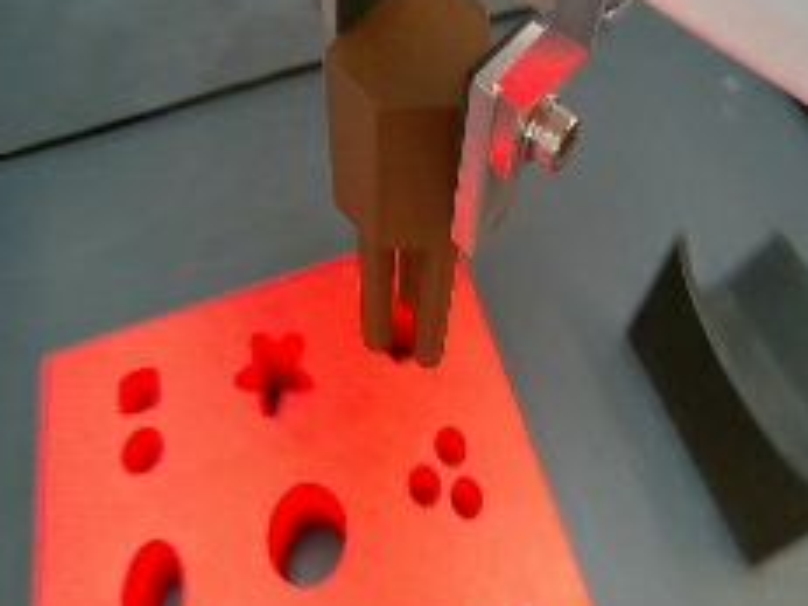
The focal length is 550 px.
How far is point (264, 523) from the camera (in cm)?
25.0
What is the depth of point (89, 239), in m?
0.38
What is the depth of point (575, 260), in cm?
38.0
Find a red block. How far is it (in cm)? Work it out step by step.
Position in the image: (183, 453)
Edges: (40, 485), (543, 485)
Apparent span = 543 - 40 = 503 px
Physical span ≈ 23.8 cm
Depth = focal length * physical span / apparent span = 550 * 23.8 / 503 = 26.0 cm
